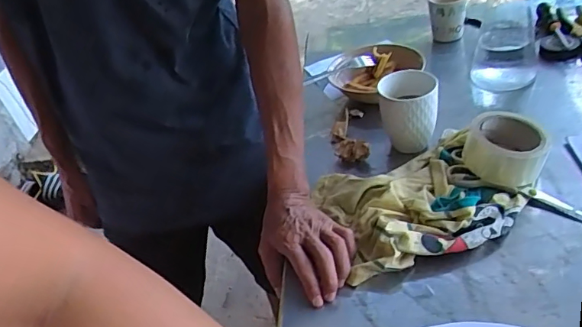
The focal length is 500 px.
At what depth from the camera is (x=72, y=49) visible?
655 millimetres

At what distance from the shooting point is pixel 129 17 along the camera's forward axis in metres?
0.626

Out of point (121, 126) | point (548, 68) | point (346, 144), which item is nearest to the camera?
point (121, 126)

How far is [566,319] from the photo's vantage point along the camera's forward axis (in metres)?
0.506

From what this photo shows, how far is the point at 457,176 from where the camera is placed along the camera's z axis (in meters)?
0.672

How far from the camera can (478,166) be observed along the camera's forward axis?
2.229 feet

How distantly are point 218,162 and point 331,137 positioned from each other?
0.645 feet

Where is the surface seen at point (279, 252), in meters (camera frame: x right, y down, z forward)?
(-0.015, 0.110, 0.617)

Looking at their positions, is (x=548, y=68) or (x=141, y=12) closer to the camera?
(x=141, y=12)

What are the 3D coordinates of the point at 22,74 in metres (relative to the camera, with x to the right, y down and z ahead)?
(-0.406, -0.134, 0.754)

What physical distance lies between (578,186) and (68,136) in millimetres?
722

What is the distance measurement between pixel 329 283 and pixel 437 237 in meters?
0.138

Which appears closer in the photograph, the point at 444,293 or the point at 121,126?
the point at 444,293

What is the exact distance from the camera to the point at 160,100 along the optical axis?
2.240ft

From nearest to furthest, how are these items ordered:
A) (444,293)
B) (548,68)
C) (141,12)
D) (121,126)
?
1. (444,293)
2. (141,12)
3. (121,126)
4. (548,68)

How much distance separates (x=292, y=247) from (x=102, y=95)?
0.331 metres

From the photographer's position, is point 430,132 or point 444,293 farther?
point 430,132

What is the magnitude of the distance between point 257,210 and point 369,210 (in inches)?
8.24

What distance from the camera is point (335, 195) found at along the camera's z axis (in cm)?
68.6

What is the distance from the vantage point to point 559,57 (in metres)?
0.899

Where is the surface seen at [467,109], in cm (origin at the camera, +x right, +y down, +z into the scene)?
(29.9, -9.1, 84.7)

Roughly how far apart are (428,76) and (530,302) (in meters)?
0.340

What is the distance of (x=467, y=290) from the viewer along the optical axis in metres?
0.551
